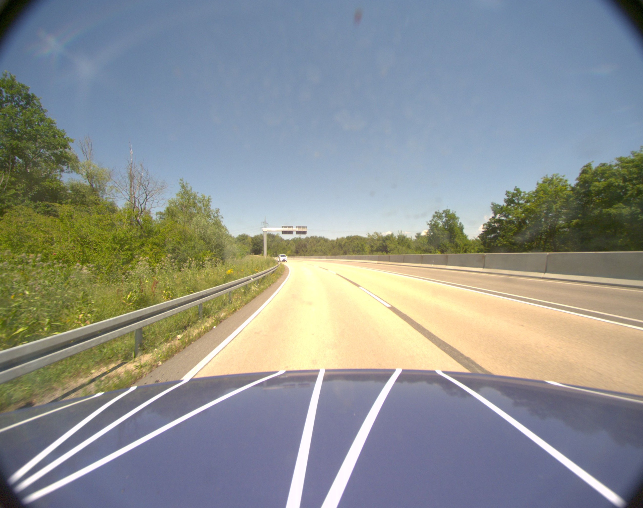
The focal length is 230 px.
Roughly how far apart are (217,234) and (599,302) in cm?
2606

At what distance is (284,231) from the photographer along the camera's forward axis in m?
53.6

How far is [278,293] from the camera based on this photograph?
10443 millimetres

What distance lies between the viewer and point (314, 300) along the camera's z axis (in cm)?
845

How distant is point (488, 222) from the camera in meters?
25.4

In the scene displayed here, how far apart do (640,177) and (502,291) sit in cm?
1325

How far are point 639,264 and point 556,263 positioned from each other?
8.04 feet

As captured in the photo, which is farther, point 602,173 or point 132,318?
point 602,173

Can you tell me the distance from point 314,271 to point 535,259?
51.6ft

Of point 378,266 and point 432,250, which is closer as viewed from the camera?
point 378,266

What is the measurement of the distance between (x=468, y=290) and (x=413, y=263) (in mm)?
13799

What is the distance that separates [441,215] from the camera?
32936 mm

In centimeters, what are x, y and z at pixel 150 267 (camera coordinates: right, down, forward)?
(-1264, 79, 1656)

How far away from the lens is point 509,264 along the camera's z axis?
1192 cm

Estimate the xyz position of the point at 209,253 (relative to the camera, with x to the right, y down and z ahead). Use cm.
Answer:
(-1145, -27, 2292)

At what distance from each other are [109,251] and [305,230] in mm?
42953

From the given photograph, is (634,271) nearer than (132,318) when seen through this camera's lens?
No

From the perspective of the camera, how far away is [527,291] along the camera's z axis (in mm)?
8052

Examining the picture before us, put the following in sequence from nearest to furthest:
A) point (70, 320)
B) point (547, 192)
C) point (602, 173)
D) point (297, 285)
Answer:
point (70, 320)
point (297, 285)
point (602, 173)
point (547, 192)

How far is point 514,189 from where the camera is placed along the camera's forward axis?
22.8m

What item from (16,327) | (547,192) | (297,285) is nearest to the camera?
(16,327)

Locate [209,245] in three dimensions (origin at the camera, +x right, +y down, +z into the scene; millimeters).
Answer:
(-11877, -1096, 23606)

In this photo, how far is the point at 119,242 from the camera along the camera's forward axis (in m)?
14.0
